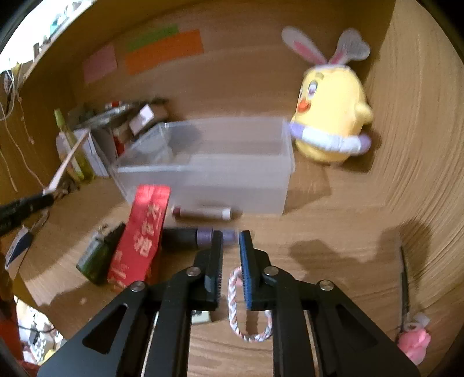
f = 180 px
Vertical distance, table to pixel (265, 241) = 0.0 centimeters
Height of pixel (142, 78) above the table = 19.1 centimeters
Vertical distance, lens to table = 17.8 centimeters
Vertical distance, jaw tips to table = 6.6 centimeters
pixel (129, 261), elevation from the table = 3.5 centimeters
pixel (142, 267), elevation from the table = 3.4 centimeters
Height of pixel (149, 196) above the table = 6.1 centimeters
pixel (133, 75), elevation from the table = 21.0 centimeters
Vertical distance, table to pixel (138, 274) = 3.2 centimeters
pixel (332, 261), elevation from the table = 0.0 centimeters
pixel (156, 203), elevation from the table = 5.9 centimeters
